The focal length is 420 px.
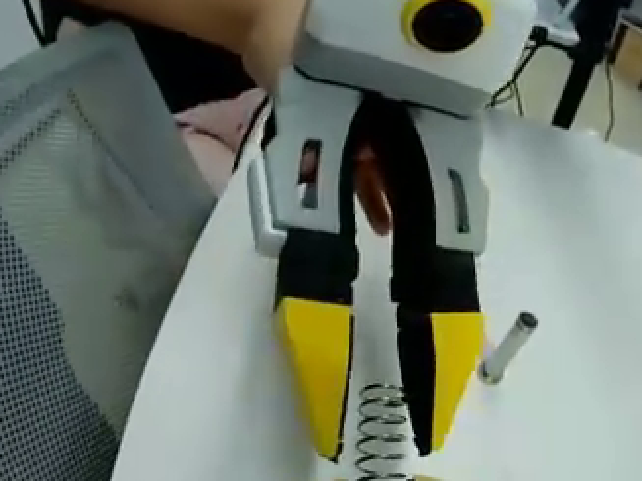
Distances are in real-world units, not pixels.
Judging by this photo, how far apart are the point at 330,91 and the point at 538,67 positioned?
12.549 feet

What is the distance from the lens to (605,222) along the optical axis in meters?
0.360

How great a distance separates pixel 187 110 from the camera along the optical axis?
0.788 meters

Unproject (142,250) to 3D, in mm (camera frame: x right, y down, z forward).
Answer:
(-125, 4, 273)

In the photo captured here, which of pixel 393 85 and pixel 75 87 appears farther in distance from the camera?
pixel 75 87

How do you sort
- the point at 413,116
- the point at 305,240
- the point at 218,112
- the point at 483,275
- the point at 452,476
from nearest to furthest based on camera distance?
the point at 305,240 < the point at 413,116 < the point at 452,476 < the point at 483,275 < the point at 218,112

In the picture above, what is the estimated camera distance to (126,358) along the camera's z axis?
0.796ft

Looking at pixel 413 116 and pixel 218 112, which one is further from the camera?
pixel 218 112

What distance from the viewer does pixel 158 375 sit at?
0.221m

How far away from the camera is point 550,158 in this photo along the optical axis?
1.457 ft

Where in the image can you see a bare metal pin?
[507, 344]

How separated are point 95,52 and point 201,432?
24.3 cm

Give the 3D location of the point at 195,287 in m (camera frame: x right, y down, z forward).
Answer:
(-0.085, 0.030, 0.271)

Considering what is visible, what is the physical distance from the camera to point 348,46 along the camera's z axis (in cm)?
12.5

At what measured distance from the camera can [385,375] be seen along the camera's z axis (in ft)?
0.747

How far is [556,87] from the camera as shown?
278.5cm

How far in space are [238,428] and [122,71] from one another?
24.2 cm

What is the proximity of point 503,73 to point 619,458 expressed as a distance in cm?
23.4
